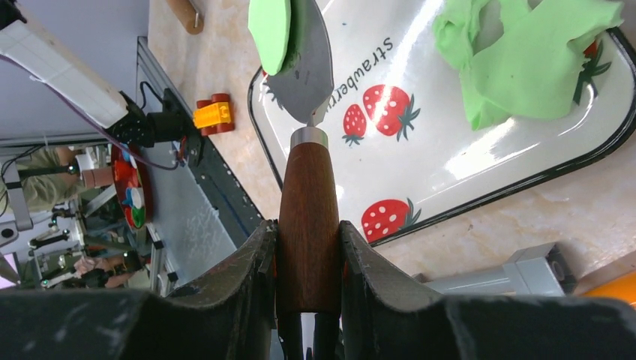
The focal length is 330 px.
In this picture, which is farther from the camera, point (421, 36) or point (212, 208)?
point (212, 208)

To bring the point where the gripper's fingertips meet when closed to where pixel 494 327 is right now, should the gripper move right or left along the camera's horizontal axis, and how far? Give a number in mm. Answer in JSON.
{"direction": "right", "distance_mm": 22}

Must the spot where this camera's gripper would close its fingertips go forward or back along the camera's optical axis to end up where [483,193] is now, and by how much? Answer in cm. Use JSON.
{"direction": "forward", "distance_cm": 11.2}

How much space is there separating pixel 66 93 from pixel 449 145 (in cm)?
55.7

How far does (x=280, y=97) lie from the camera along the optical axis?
215 mm

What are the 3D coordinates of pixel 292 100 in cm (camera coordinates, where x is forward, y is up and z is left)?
(20.6, 5.2, 1.7)

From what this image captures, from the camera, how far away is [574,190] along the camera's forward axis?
8.55 inches

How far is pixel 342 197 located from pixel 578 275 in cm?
22.4

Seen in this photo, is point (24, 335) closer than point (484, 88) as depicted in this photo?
Yes

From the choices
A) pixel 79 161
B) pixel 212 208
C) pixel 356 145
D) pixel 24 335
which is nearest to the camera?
pixel 24 335

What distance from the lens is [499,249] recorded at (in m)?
0.262

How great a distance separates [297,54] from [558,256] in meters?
0.225

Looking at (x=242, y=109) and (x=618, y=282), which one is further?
(x=242, y=109)

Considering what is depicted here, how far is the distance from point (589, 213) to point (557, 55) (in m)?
0.106

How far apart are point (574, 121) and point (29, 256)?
425.3cm

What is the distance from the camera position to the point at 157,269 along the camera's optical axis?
3.361 feet

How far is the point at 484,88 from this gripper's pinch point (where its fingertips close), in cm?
17.6

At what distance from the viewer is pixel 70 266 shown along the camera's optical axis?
3.124 metres

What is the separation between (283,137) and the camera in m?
0.441

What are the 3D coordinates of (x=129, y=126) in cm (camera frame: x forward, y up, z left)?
(58.8, 10.2, 34.5)

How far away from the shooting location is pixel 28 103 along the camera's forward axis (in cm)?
76.6

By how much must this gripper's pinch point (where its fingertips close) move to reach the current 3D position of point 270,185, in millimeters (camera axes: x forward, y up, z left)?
(346, 15, 69)

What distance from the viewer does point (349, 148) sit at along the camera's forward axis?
35.6 cm

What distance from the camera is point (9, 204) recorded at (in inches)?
32.10

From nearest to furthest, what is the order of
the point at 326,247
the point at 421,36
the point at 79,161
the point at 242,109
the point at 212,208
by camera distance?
the point at 326,247 < the point at 421,36 < the point at 242,109 < the point at 212,208 < the point at 79,161

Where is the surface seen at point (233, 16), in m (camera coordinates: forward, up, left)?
(0.480, 0.246, 0.126)

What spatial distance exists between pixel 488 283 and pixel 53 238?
11.524ft
